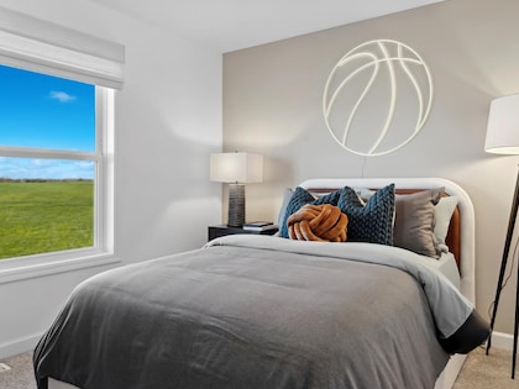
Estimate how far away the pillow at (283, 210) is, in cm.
322.7
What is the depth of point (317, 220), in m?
2.438
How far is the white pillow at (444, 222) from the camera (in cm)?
265.8
